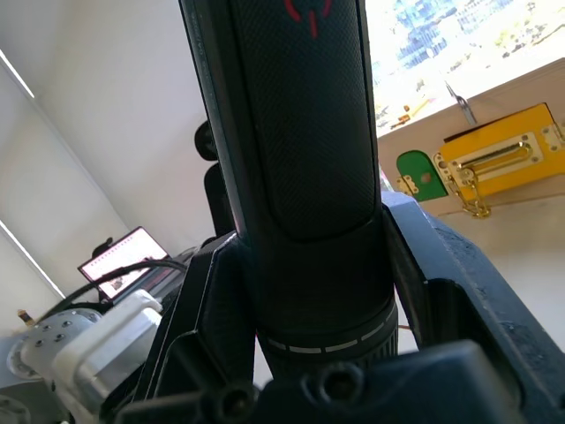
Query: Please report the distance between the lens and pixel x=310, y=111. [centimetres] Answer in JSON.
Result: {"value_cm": 6.0}
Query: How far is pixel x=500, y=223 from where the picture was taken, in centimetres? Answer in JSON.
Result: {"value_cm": 35.7}
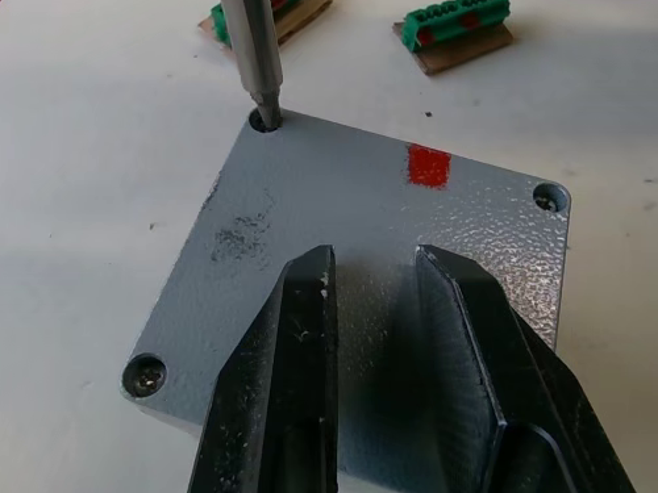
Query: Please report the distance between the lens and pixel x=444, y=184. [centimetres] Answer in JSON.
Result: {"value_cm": 11.3}
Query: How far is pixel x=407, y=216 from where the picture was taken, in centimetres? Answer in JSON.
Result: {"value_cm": 11.0}
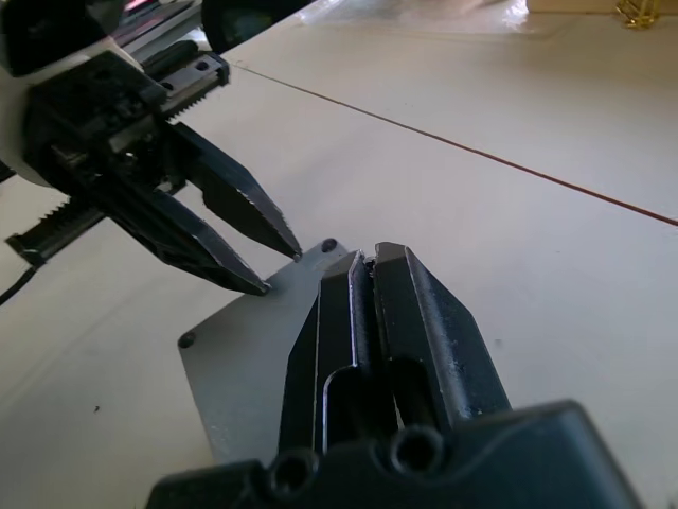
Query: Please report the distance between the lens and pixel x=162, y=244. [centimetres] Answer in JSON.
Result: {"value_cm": 14.9}
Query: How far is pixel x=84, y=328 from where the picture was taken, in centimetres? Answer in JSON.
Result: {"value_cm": 28.1}
